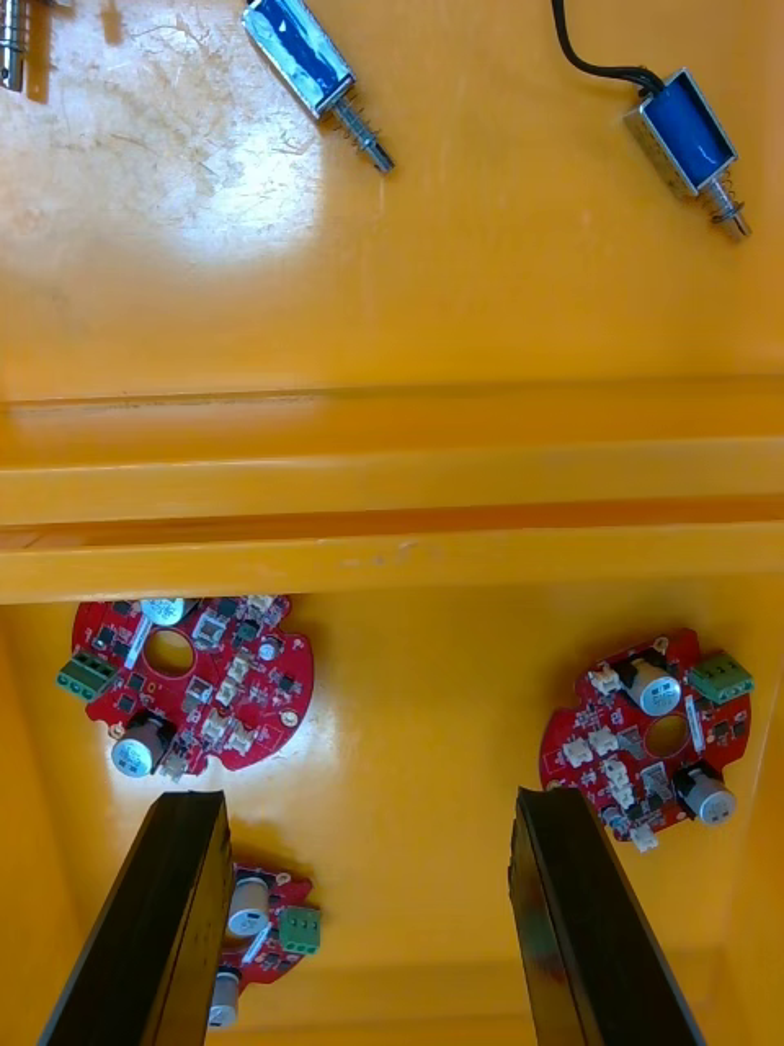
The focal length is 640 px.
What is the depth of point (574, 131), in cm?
18.9
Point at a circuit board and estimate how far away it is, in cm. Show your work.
Location: (244, 688)
Opposite edges: (105, 692), (312, 684)
Span in the image = √((312 − 105)² + (692 − 684)²) = 207 px
Real span ≈ 8.0 cm
Depth = focal length × real span / span in the image = 640 × 8.0 / 207 = 24.7 cm
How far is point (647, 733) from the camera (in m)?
0.249
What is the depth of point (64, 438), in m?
0.181
